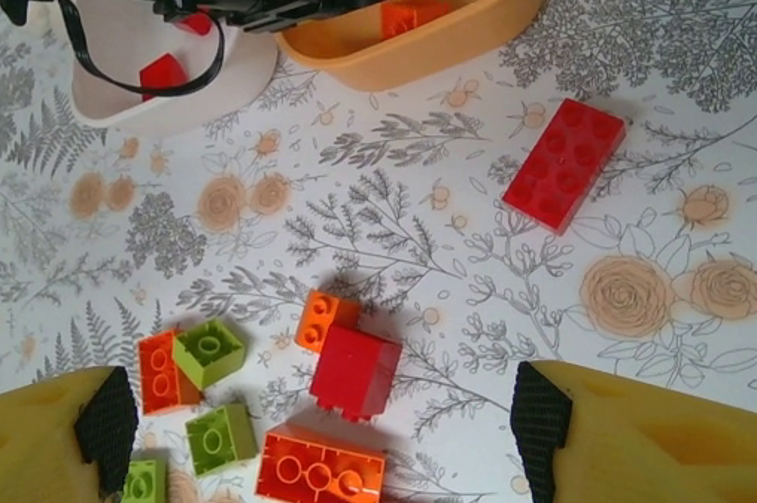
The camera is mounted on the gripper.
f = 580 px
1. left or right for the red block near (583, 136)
right
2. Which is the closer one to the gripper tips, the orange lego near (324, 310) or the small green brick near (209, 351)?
the orange lego
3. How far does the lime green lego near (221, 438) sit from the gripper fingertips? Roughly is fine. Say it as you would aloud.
twenty-eight centimetres
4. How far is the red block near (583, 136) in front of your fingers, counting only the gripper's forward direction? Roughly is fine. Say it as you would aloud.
twenty centimetres
